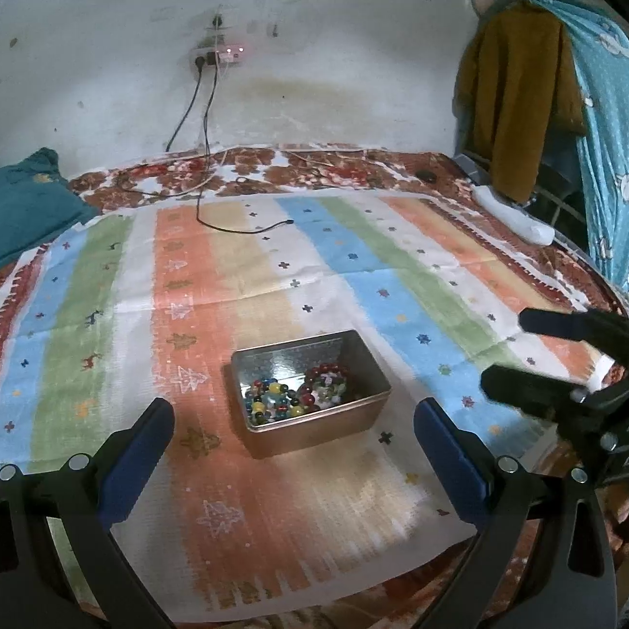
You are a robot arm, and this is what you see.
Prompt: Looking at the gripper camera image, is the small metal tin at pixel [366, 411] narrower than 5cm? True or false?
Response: False.

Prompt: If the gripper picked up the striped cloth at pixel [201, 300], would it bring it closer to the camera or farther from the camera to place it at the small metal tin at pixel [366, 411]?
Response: closer

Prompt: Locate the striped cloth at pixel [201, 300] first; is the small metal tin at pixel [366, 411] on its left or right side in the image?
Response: right

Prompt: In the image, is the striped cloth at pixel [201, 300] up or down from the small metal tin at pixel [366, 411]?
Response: up

